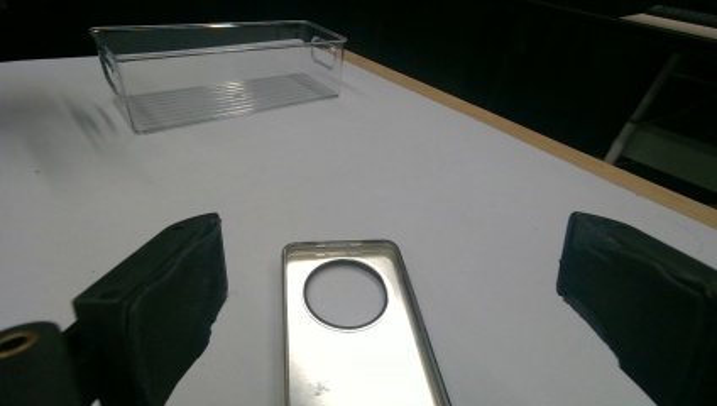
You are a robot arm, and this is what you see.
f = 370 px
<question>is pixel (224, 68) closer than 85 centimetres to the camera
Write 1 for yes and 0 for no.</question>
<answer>1</answer>
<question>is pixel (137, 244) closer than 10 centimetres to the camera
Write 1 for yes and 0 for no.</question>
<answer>0</answer>
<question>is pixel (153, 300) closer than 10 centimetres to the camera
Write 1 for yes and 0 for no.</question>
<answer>1</answer>
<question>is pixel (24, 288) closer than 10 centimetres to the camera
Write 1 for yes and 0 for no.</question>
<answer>0</answer>
